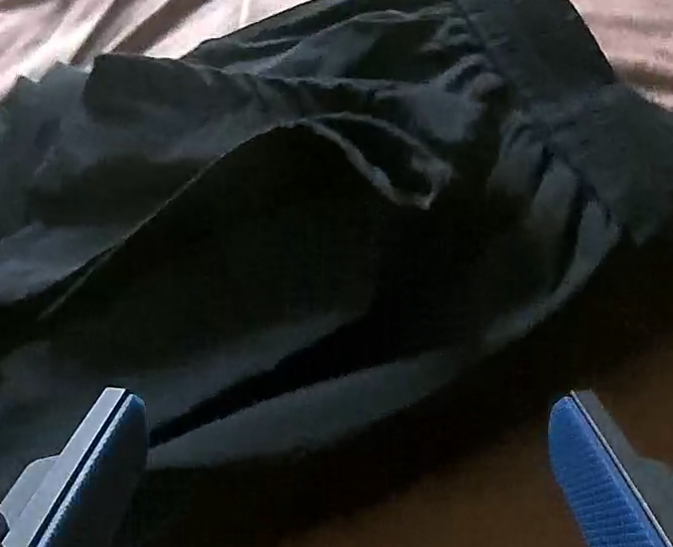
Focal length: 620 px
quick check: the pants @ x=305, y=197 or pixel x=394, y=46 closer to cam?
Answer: pants @ x=305, y=197
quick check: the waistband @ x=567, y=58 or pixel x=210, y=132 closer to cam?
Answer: waistband @ x=567, y=58
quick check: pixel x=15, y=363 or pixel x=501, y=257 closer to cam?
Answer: pixel x=501, y=257
